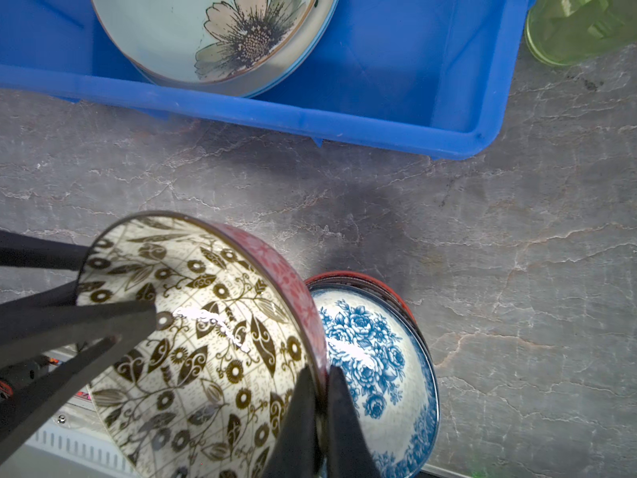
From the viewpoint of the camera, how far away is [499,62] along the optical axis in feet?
0.448

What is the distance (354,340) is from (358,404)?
0.125ft

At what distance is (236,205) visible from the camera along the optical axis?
26.9 centimetres

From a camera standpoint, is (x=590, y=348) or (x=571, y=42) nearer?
(x=571, y=42)

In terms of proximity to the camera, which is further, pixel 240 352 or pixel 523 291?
pixel 523 291

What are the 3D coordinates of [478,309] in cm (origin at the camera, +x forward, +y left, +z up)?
(25.2, -14.9, -6.1)

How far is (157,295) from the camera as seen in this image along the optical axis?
5.39 inches

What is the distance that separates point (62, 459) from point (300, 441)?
1.540 ft

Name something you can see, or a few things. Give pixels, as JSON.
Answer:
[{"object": "red-rimmed bowl", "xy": [349, 276]}]

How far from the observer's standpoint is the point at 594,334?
242mm

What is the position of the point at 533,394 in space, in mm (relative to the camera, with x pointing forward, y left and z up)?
(256, -202, -136)

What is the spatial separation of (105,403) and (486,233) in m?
0.285

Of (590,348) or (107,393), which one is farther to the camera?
(590,348)

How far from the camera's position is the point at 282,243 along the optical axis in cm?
26.8

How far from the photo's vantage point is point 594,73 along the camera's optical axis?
214 mm

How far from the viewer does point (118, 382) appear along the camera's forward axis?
130mm

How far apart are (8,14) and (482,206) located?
0.404 metres

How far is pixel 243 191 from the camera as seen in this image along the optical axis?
266 mm
